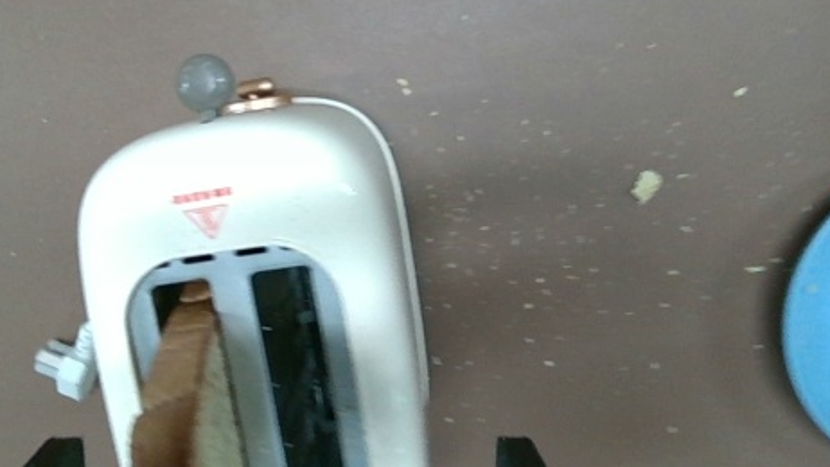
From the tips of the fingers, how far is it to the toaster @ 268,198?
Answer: 4.8in
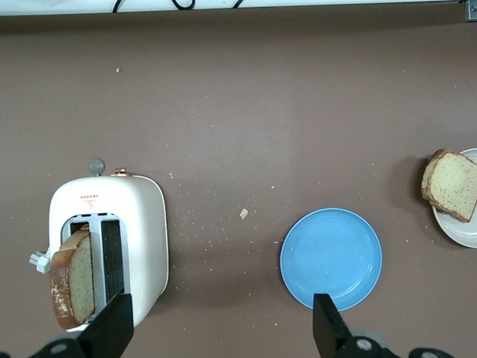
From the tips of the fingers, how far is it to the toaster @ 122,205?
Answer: 11.8in
